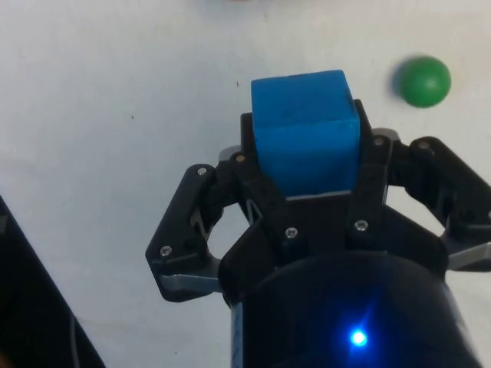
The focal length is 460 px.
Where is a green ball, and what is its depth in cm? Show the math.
Location: (423, 80)
Opposite edges: (399, 64), (445, 97)
Span in the image = √((445 - 399)² + (97 - 64)²) = 57 px
Actual span ≈ 5.3 cm
Distance from the camera = focal length · actual span / span in the image = 460 · 5.3 / 57 = 42.8 cm
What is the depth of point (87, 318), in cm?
67.6
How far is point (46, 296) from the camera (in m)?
0.701
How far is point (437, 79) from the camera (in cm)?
39.3
